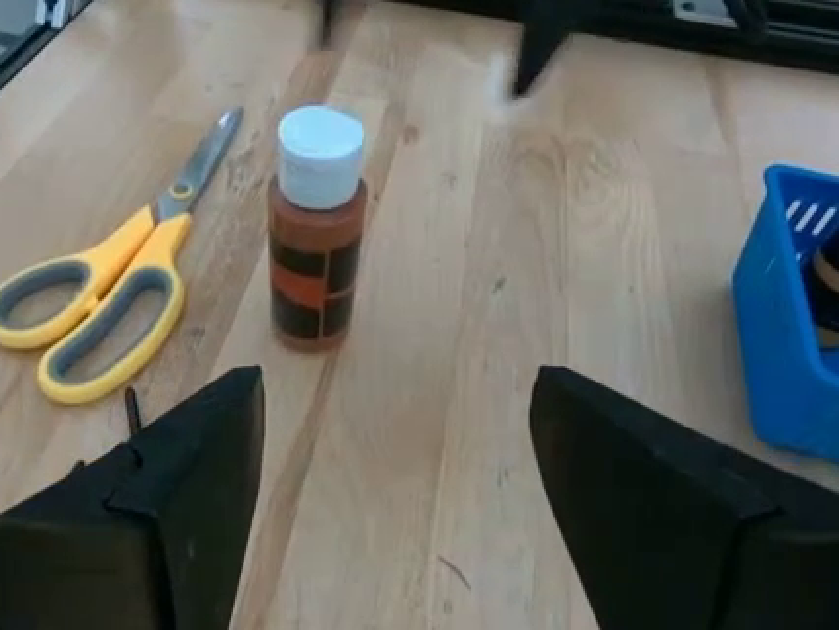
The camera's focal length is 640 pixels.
the white cap near 319,132 offset from fingertips: left 1.5 cm, up 3.0 cm, forward 10.3 cm
forward fingertip travel left to the bottle near 319,196: 10.0 cm
horizontal and vertical TCP correction for the bottle near 319,196: left 1.5 cm, up 1.1 cm
